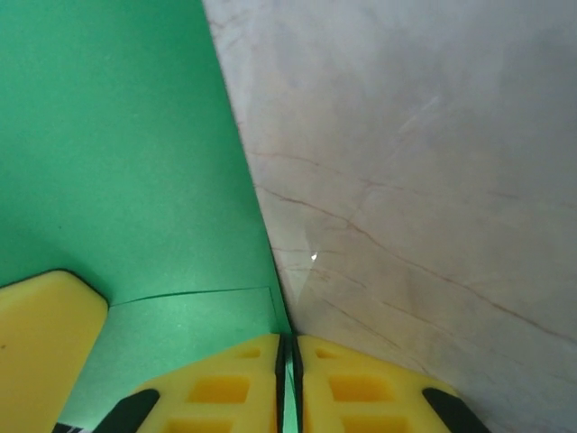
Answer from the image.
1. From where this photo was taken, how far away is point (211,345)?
4.0 inches
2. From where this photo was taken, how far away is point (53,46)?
2.5 inches
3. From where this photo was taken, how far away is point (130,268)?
3.6 inches
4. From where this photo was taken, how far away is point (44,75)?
2.7 inches
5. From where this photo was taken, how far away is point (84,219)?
3.4 inches
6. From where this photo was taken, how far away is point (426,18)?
1.4 inches
